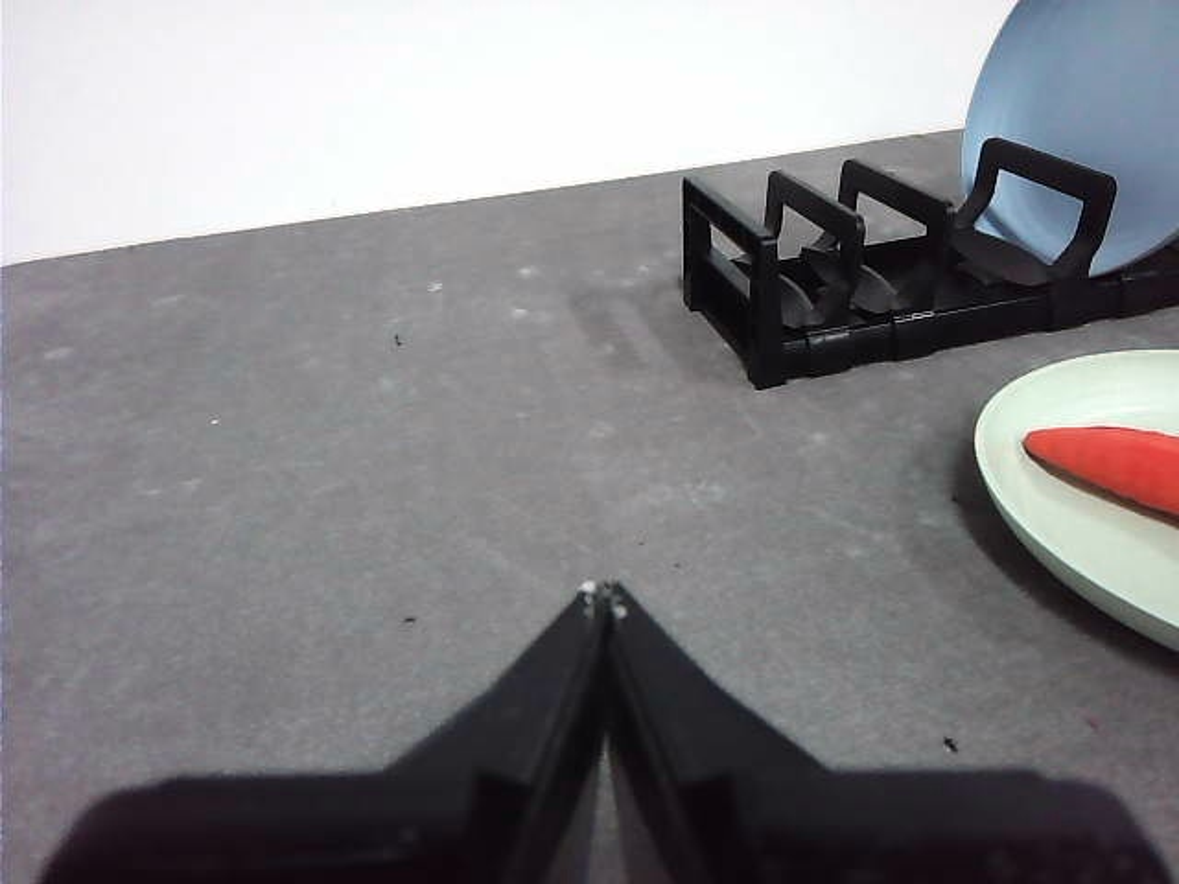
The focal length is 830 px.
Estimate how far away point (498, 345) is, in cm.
48.8
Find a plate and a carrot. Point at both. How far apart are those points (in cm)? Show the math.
Plate: at (1067, 496), depth ~ 33.2 cm
Carrot: at (1117, 463), depth ~ 31.9 cm
Offset across the image ~ 1.8 cm
Depth offset = 33.2 - 31.9 = 1.3 cm
Straight-line distance = sqrt(offset across the image**2 + depth offset**2) = sqrt(1.8**2 + 1.3**2) = 2.2 cm
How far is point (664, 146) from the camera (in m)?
0.778
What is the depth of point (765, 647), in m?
0.281
